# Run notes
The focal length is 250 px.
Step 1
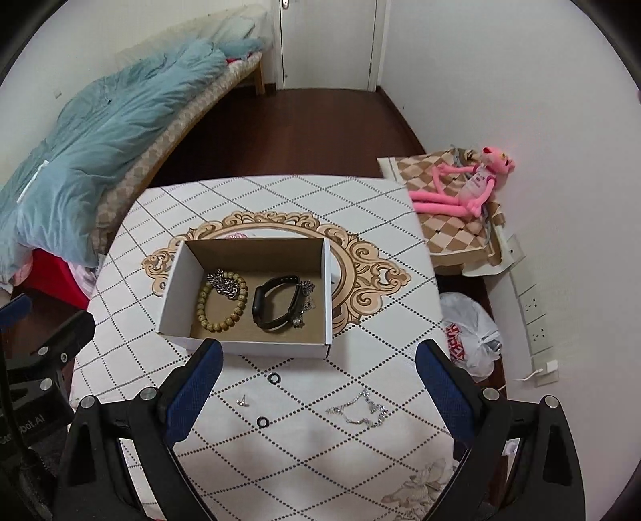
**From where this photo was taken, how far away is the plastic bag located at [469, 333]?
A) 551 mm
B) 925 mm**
A)

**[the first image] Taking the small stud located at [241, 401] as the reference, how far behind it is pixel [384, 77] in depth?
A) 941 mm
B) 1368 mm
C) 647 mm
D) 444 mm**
B)

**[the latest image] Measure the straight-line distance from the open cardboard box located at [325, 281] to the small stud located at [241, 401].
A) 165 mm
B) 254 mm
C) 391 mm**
A)

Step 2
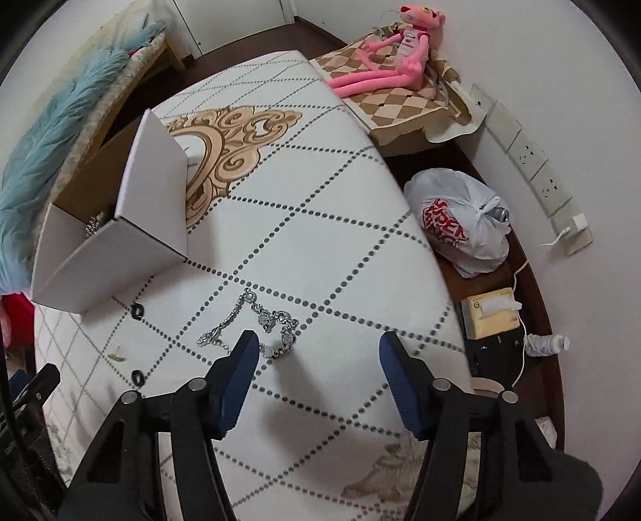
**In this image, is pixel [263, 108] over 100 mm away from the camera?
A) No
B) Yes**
B)

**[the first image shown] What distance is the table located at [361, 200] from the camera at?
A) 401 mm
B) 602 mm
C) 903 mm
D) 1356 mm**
A)

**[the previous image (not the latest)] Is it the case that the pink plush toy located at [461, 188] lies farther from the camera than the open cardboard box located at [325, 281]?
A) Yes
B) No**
A)

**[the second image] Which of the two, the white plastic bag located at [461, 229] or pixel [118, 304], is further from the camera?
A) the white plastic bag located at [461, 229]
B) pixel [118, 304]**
A)

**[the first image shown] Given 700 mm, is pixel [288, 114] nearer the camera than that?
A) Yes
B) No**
B)

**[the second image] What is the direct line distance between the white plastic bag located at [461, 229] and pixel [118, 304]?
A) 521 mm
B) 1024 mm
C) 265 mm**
A)

